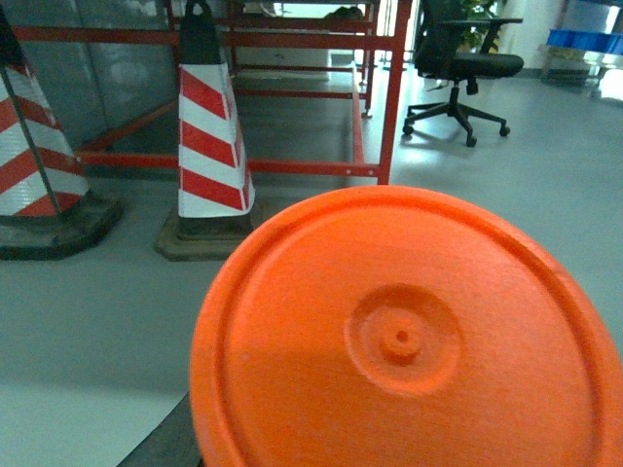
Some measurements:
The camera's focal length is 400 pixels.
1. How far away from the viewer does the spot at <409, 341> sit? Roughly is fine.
3 inches
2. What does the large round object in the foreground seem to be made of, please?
It seems to be made of smooth plastic.
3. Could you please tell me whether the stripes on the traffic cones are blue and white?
No, they're red and white.
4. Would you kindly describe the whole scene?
A large, round orange object with a raised circular center fills the lower right of the view, above a smooth greyish-green floor. Behind it are striped traffic cones and a red metal frame. A black wheeled office chair stands in the background on the right.
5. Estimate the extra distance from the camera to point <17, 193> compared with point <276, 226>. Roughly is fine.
41 inches
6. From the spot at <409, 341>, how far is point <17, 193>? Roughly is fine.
54 inches
